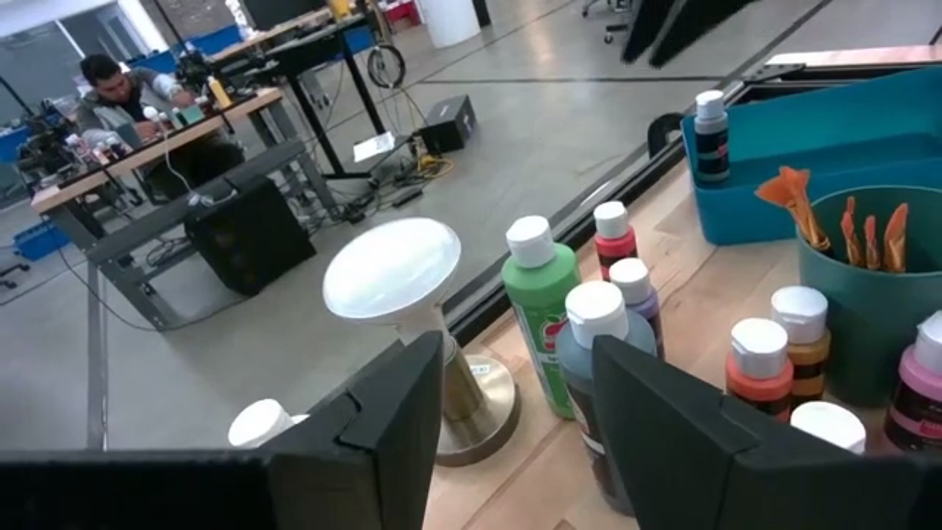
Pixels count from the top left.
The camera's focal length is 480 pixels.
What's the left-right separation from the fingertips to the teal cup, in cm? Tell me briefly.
20.1 cm to the right, approximately.
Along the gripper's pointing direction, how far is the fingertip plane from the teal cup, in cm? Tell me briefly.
13.0 cm from the fingertips.
